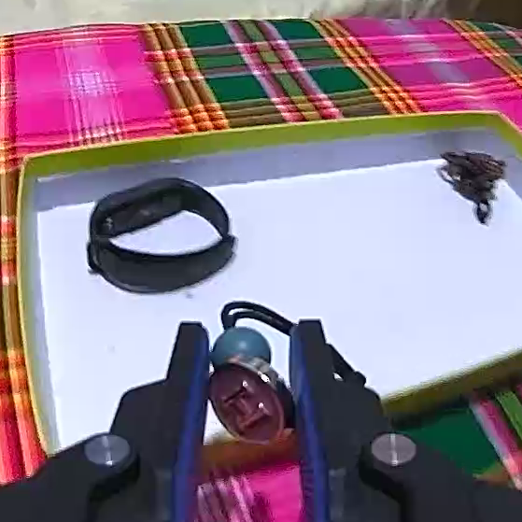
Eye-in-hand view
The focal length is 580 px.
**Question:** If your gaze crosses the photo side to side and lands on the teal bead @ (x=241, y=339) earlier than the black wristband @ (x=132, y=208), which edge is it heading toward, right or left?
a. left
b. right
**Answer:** a

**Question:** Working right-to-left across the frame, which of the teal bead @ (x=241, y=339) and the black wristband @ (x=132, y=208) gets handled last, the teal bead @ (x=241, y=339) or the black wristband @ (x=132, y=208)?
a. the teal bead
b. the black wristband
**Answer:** b

